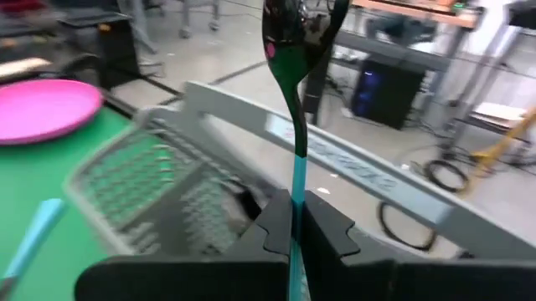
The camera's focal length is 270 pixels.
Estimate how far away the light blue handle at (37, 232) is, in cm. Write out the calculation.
Real size ≈ 9.5 cm
Opposite edges: (14, 276), (56, 199)
Size in the image = √((56 - 14)² + (276 - 199)²) = 88 px
Distance = focal length × real size / size in the image = 270 × 9.5 / 88 = 29.1 cm
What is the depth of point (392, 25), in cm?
238.6
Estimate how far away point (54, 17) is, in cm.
267.3
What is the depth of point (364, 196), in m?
1.62
